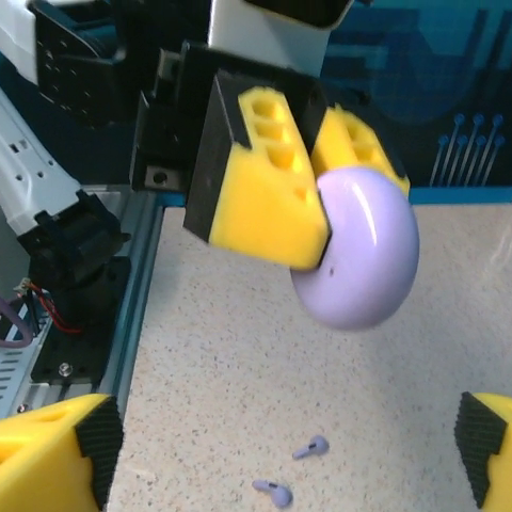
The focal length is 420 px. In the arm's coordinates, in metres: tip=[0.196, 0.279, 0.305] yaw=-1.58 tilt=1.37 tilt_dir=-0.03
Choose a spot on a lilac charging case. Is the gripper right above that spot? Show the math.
Lilac charging case: pixel (365, 252)
Where the gripper would land: below the image
Error right in the image ~ 0.019 m
Error up in the image ~ 0.034 m
Image right, in the arm's axes = (cos(yaw), sin(yaw)) = (cos(-1.58), sin(-1.58)) = (-0.009, -1.000)
Image up, in the arm's axes = (-sin(yaw), cos(yaw)) = (1.000, -0.009)
Move = error right * image right + error up * image up = 0.019 * (-0.009, -1.000) + 0.034 * (1.000, -0.009) = (0.034, -0.019) m
Target = tip + move = (0.196, 0.279) + (0.034, -0.019) = (0.230, 0.260) m
Length of the move = sqrt(0.034**2 + (-0.019)**2) = 0.039 m
Lined up (within 0.02 m)? 0.039 >= 0.02, so no
